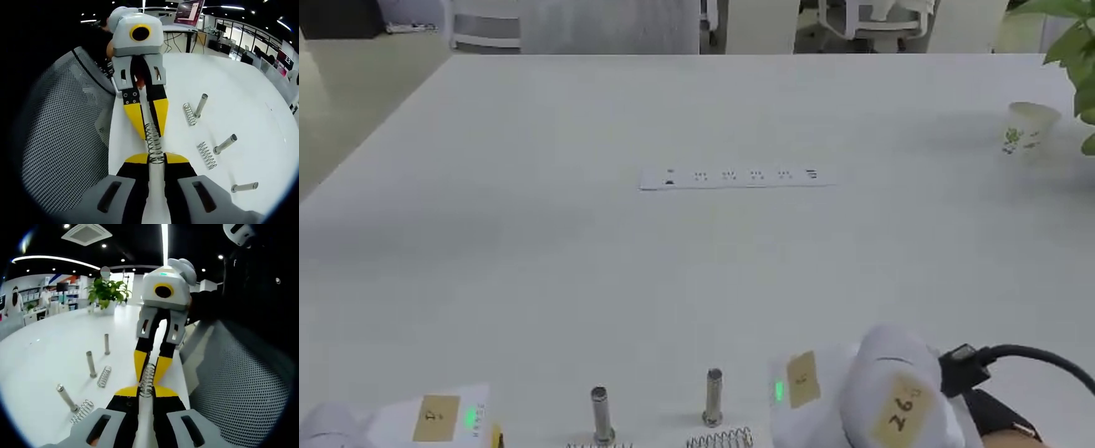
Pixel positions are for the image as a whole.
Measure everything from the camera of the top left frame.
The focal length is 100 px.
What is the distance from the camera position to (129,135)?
0.183 meters

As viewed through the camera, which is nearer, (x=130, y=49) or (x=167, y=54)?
(x=130, y=49)

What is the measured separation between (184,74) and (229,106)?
0.184 m

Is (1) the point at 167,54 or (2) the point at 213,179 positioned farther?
(1) the point at 167,54

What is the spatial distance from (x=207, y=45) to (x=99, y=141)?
5.074 metres

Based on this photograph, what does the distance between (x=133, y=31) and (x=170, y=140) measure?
0.181 m

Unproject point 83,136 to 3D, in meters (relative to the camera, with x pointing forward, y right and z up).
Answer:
(0.146, -0.127, -0.047)

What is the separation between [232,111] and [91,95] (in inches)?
14.03

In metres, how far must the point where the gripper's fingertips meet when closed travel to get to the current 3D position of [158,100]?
0.076

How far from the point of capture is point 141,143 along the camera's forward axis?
171mm

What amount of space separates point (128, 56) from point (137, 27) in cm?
5.3

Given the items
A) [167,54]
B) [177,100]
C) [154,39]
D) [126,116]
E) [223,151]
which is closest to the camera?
[154,39]

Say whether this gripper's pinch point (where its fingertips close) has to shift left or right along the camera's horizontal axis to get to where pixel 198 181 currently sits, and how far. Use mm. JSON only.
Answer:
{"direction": "right", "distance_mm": 27}

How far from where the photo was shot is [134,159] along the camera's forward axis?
0.294ft

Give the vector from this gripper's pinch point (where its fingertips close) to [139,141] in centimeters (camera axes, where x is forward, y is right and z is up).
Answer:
(4.9, -2.9, 0.6)

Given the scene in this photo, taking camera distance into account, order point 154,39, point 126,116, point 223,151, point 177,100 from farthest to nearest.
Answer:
point 177,100 > point 126,116 > point 223,151 > point 154,39

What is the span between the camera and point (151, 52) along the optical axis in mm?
138

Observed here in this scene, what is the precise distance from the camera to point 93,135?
17.1 centimetres

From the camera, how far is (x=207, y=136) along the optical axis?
0.168 m

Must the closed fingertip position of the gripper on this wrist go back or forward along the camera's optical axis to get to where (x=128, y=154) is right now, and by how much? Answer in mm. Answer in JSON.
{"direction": "forward", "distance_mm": 32}

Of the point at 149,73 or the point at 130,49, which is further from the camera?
the point at 149,73

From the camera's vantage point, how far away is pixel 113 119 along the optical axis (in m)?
0.210

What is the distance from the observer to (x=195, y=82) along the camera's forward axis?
0.287 m

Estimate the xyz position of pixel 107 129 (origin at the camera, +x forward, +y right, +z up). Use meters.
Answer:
(0.216, -0.108, -0.045)

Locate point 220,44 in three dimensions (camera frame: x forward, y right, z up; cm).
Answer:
(287.6, 301.3, 295.5)

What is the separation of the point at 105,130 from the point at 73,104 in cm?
9.8

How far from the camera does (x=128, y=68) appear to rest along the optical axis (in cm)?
13.2
